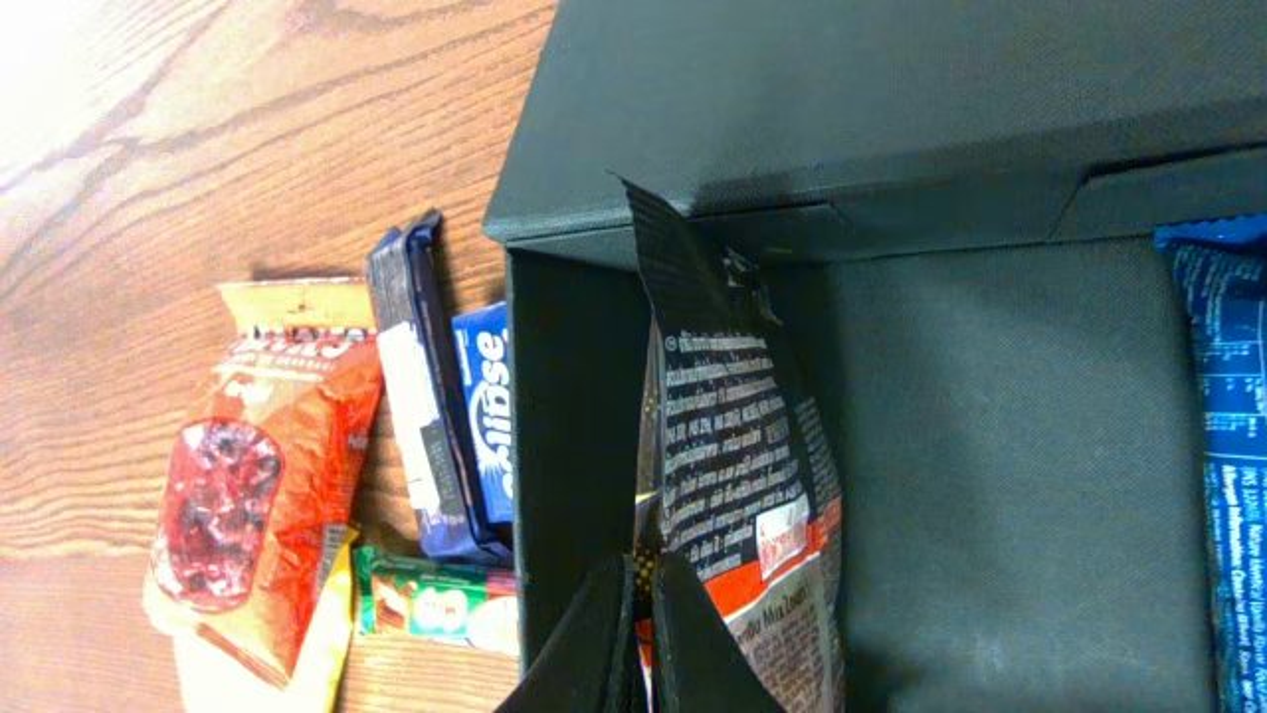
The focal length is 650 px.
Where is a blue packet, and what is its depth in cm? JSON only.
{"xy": [482, 337], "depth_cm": 23.1}
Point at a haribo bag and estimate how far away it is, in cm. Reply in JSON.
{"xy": [274, 432], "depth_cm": 26.7}
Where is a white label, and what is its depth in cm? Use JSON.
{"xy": [402, 355], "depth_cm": 25.3}
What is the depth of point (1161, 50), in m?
0.102
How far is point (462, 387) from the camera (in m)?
0.252
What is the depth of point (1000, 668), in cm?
17.8
